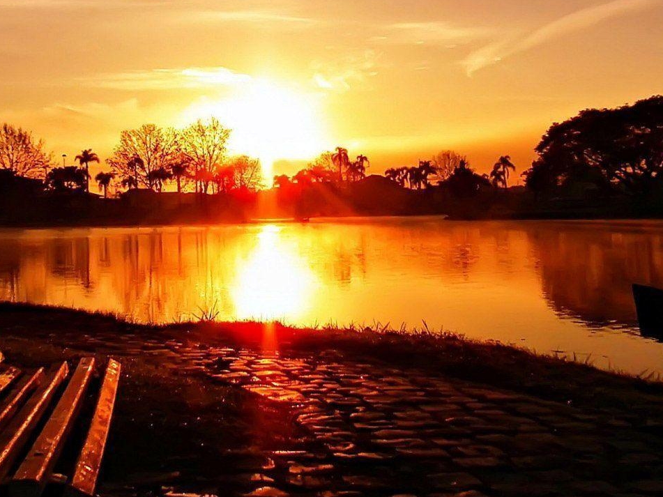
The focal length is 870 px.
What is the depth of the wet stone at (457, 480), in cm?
545.7
